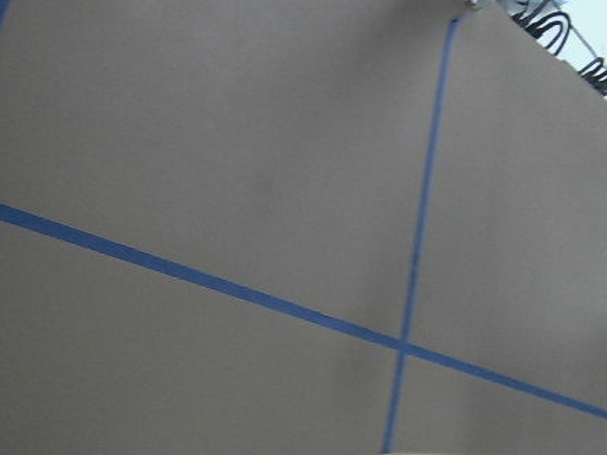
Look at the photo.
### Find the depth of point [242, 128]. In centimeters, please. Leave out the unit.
50.6

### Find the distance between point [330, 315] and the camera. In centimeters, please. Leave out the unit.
53.4

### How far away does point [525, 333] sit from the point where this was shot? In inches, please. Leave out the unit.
27.5

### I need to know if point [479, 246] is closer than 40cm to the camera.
No

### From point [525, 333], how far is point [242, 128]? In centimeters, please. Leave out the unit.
39.3

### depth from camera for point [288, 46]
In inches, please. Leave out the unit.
21.6

